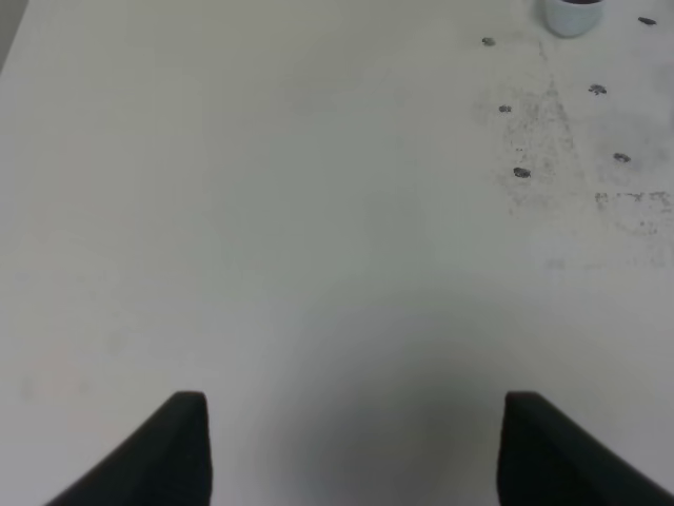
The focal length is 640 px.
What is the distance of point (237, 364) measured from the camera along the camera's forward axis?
38.1 cm

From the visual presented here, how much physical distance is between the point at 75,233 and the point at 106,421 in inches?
5.54

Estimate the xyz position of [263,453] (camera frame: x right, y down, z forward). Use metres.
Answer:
(-0.043, 0.108, 0.352)

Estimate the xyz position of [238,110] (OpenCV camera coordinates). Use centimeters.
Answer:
(-8.1, -11.4, 49.9)

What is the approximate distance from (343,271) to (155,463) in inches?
12.81

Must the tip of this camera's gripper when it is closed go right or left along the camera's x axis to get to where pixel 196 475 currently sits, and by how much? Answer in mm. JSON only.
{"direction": "left", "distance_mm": 28}

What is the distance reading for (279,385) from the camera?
37.3 cm

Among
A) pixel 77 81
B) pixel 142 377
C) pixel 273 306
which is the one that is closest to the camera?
pixel 142 377

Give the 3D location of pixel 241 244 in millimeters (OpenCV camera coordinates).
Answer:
(-68, -9, 429)

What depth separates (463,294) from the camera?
15.88 inches

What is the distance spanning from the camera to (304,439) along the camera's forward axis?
35.6 cm

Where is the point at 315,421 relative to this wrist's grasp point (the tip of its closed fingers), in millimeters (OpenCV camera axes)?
(-19, 62, 237)

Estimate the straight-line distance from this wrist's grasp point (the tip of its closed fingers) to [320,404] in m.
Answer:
0.25

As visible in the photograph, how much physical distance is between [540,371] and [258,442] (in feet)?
0.55

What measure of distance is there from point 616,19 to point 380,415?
1.317 feet

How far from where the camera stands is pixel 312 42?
54.0 centimetres

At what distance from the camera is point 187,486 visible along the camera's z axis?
10.6cm

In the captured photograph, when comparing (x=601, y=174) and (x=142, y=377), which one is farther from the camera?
(x=601, y=174)

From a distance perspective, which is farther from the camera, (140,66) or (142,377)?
(140,66)

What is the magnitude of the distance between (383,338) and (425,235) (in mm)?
82

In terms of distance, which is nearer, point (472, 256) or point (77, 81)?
point (472, 256)

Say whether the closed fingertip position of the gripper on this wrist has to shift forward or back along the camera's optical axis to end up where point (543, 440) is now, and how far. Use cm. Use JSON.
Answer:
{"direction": "back", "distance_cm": 2.3}

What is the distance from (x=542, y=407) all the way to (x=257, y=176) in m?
0.38

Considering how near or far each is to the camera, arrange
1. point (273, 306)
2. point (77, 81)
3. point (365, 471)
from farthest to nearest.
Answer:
1. point (77, 81)
2. point (273, 306)
3. point (365, 471)

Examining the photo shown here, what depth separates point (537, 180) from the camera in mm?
452

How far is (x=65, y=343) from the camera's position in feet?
1.29

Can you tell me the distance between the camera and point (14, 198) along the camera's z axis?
0.46 metres
